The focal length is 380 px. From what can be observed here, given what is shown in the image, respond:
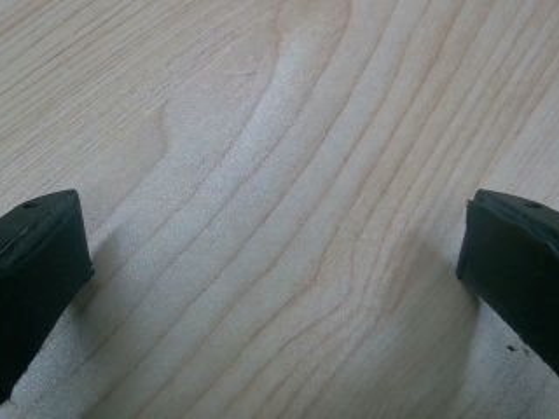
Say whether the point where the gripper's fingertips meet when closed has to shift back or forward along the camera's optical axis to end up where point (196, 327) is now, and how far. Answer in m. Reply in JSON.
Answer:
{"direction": "back", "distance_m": 0.020}

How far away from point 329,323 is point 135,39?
0.353 feet

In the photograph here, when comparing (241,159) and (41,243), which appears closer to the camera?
(41,243)

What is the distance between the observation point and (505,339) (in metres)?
0.098

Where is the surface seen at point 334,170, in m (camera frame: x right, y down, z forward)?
(0.015, -0.011, 0.110)

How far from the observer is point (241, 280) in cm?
9.7

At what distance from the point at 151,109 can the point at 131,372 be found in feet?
0.244

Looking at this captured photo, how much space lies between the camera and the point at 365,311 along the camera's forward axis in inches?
3.82

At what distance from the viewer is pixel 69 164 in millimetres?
104

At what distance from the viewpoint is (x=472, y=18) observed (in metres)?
0.136

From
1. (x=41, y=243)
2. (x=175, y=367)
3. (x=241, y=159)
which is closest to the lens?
(x=41, y=243)

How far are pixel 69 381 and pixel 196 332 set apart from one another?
0.032m

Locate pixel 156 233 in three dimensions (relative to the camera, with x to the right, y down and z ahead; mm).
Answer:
(-33, 6, 99)

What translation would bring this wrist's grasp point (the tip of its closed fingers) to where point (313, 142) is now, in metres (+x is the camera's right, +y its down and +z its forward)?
(0.010, -0.022, 0.001)

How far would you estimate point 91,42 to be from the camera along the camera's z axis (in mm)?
120

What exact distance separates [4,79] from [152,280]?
8.3cm

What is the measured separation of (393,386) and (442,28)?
0.114 m

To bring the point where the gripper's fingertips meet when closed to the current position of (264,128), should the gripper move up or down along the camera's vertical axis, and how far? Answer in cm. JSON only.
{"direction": "up", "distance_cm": 2.6}

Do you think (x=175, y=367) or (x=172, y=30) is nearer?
(x=175, y=367)

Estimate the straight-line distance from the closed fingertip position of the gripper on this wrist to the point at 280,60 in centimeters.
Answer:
5.2

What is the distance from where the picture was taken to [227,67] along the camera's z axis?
0.120m

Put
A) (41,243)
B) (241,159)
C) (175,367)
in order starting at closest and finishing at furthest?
(41,243), (175,367), (241,159)

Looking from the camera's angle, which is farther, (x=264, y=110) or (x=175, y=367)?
(x=264, y=110)

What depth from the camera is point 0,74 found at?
0.113 m

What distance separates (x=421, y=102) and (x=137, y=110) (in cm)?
8.8

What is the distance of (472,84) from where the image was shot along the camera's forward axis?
125 mm

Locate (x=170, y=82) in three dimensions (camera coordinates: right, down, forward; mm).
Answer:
(-34, -40, 117)
